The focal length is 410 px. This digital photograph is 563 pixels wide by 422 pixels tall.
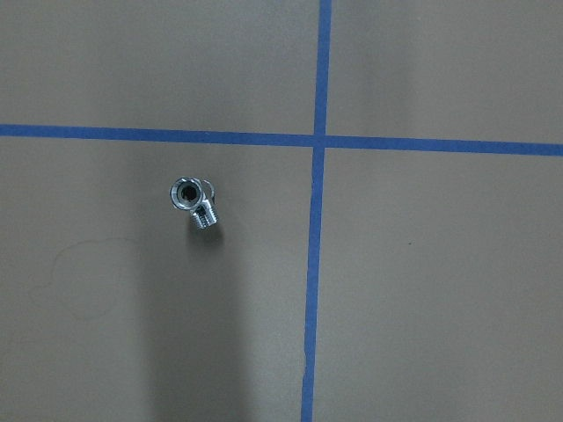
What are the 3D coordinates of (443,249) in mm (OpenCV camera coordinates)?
(140, 34, 349)

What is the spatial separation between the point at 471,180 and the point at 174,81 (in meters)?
0.265

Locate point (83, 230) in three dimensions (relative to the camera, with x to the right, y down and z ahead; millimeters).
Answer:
(-173, 18, 353)

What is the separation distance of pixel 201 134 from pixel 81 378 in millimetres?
242

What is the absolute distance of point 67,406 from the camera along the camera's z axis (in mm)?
364

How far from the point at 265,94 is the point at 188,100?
65 mm

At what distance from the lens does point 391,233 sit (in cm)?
34.9

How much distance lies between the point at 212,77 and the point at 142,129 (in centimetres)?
7.5

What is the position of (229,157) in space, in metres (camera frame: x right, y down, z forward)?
(-0.045, -0.044, 0.347)

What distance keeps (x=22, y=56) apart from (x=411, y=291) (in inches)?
15.34

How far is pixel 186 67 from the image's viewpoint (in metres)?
0.343

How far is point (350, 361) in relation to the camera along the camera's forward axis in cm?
35.7

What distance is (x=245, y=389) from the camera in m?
0.360

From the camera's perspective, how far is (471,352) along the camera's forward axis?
35.5 centimetres

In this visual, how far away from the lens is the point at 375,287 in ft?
1.156

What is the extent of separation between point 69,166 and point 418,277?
1.036 ft

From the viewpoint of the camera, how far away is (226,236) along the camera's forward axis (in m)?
0.352

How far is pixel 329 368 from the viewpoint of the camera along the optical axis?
358mm
